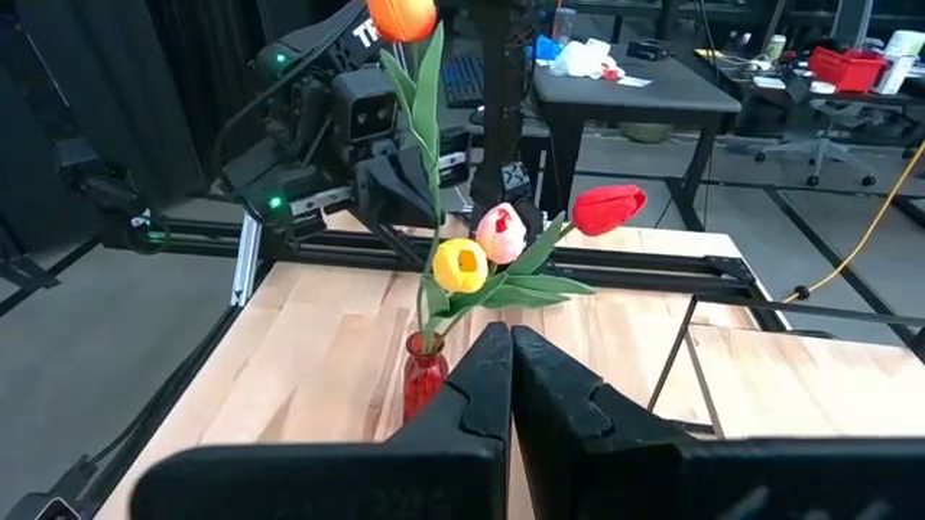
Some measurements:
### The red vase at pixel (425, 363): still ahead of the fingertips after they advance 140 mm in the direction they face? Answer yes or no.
yes

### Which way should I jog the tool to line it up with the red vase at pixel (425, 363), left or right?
left

